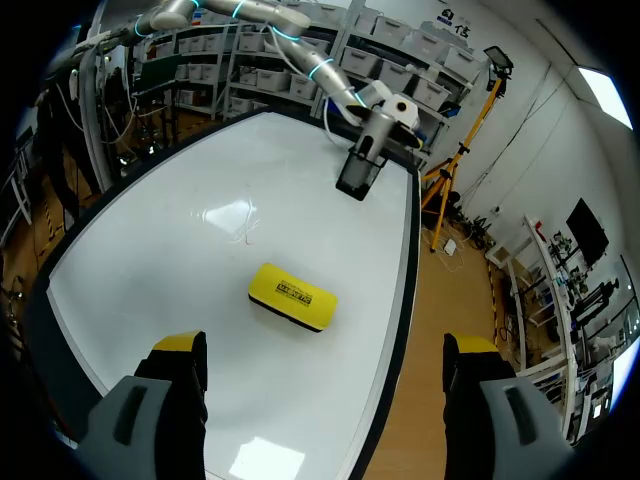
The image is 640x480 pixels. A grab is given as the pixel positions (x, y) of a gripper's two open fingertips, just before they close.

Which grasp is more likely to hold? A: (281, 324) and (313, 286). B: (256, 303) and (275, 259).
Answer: A

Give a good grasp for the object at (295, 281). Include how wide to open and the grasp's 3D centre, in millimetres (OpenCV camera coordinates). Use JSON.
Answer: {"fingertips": [[259, 319], [292, 271]], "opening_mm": 85, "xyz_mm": [-64, 65, 269]}

